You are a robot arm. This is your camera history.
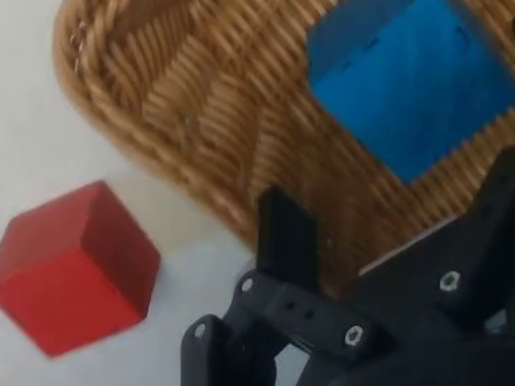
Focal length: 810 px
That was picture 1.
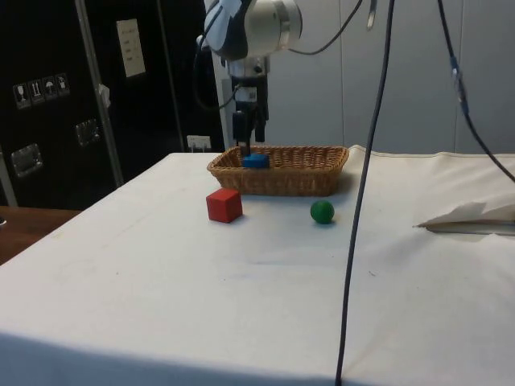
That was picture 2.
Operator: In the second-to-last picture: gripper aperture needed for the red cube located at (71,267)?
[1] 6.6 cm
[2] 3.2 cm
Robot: 1
